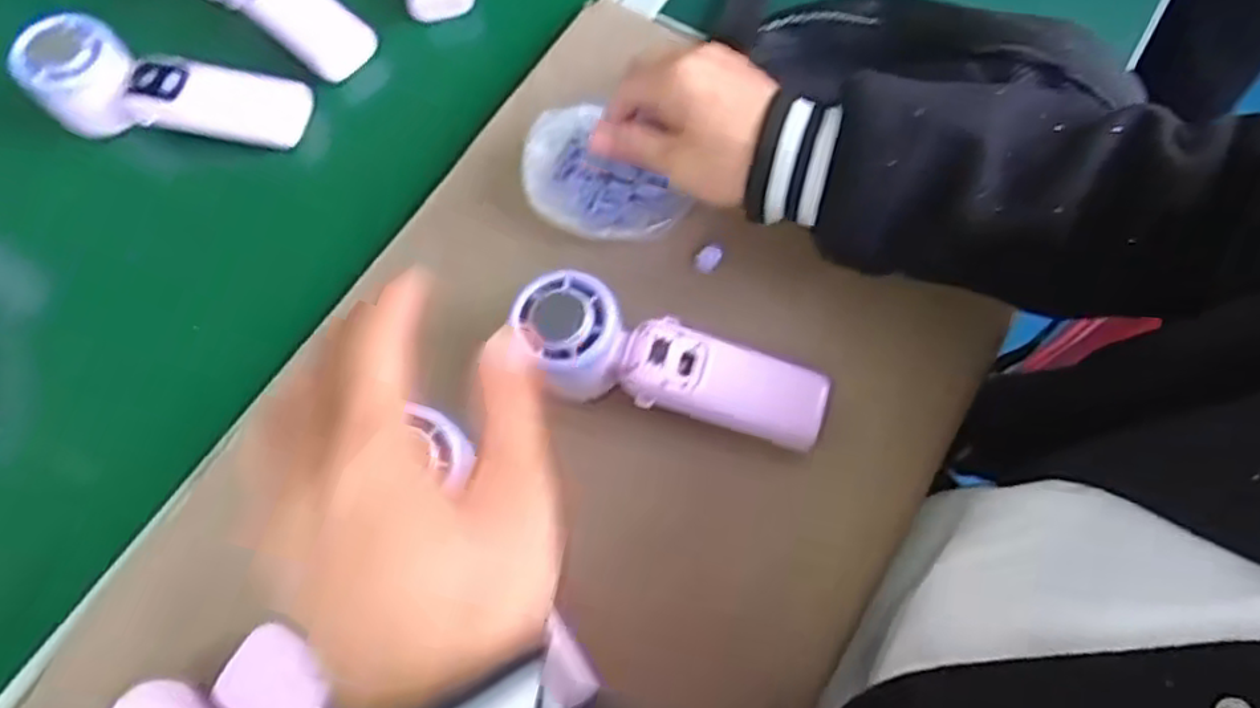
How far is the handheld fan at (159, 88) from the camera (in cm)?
53.6
